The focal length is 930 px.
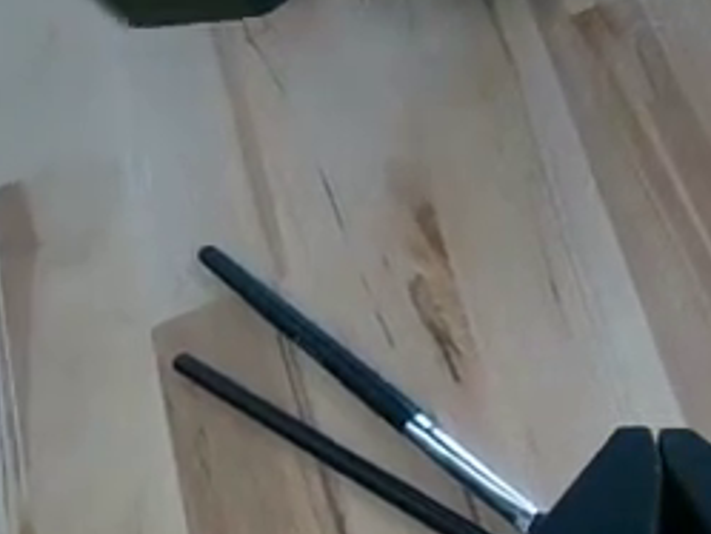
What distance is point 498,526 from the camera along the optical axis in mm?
225

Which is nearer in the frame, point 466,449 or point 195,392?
point 466,449

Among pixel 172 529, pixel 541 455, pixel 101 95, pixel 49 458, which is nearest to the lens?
pixel 541 455

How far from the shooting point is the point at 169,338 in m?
0.279

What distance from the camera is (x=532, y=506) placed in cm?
22.2

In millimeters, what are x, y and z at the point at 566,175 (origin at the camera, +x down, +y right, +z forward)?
(-25, 57, 246)

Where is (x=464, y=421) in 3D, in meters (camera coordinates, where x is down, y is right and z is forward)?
(0.040, 0.028, 0.237)

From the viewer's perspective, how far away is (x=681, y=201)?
0.231m

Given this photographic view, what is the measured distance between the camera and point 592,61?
0.830ft

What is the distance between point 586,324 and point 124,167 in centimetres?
15.2

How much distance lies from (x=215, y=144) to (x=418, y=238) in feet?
0.241

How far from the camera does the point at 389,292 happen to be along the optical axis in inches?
10.10

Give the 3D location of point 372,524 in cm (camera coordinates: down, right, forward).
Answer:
(6.5, 0.5, 23.9)

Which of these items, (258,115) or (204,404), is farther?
(258,115)

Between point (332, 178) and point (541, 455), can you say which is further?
point (332, 178)

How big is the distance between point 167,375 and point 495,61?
0.128 meters

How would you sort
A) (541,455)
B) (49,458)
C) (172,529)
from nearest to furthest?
(541,455)
(172,529)
(49,458)

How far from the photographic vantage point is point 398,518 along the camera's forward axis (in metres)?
0.237

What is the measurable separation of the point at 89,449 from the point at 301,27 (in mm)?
137

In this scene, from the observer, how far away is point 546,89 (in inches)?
10.08

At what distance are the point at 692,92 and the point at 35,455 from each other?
209 millimetres

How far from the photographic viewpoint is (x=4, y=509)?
0.283 meters

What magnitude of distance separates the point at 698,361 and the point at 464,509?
69 millimetres
